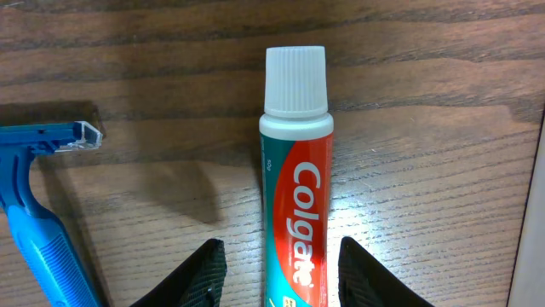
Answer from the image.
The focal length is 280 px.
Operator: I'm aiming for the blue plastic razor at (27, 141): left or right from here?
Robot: Left.
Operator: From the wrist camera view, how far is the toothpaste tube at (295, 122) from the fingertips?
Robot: 4.7 centimetres.
